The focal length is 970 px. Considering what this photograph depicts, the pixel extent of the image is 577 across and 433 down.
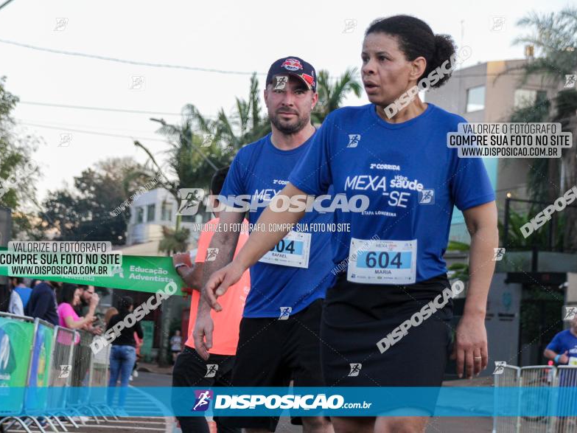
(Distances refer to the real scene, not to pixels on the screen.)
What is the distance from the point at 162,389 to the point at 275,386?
769 inches

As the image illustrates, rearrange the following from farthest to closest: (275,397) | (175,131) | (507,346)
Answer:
1. (175,131)
2. (507,346)
3. (275,397)

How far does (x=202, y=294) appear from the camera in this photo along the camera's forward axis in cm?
404

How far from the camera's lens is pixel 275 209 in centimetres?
400

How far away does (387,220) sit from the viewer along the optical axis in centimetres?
379

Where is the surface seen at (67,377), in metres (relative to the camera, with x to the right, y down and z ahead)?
(-2.63, 1.91, 11.54)

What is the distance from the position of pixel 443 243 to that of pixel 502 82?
146 ft

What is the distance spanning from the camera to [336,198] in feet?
13.0

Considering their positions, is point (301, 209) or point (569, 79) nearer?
point (301, 209)

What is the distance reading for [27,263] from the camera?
16.1 m

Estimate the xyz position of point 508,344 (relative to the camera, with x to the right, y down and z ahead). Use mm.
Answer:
(6759, 3933, 29820)

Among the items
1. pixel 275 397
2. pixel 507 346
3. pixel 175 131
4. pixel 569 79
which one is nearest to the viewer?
pixel 275 397

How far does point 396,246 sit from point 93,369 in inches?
424

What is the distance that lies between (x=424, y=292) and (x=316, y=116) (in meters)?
31.1

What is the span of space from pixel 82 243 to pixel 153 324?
34536 mm

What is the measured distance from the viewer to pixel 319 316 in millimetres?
5119

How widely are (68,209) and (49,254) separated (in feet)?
210

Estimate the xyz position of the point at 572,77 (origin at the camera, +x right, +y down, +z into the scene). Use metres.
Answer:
(4.26, -2.08, 14.60)

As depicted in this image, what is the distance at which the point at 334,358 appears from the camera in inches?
150

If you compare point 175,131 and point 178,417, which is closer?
point 178,417

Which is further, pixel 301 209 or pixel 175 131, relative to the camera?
pixel 175 131

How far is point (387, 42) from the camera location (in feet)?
12.7

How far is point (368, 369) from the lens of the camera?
3.67m
